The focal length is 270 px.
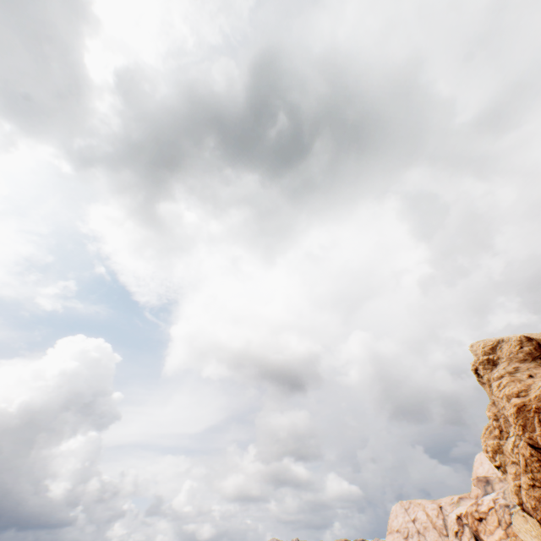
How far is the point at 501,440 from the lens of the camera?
28.2m

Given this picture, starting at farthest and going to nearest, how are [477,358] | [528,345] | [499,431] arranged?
[477,358] → [528,345] → [499,431]

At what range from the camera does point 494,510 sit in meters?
75.7

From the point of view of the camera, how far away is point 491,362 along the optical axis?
3622cm

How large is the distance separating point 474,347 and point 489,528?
7293cm

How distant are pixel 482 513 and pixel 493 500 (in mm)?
4966

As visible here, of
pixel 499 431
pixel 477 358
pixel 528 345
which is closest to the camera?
pixel 499 431

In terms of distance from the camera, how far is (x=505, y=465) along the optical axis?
1080 inches

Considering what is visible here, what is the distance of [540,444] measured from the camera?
897 inches

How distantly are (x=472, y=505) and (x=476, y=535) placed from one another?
7.90m

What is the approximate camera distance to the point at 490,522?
75.1 m

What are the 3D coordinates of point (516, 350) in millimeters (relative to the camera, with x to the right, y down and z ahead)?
(31171, 10105, 34219)

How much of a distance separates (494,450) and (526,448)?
5734mm

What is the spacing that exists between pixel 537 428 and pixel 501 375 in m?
12.3

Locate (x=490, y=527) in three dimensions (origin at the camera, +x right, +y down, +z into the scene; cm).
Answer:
(6080, 7107, 7469)

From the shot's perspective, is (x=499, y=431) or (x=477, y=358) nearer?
(x=499, y=431)

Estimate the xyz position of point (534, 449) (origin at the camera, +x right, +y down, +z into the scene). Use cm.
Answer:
(2272, 1538, 2327)

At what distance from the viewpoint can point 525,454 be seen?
78.9ft

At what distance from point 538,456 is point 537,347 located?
15136 millimetres

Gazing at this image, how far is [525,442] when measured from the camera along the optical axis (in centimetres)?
2362

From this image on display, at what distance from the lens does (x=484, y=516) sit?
76.8 m
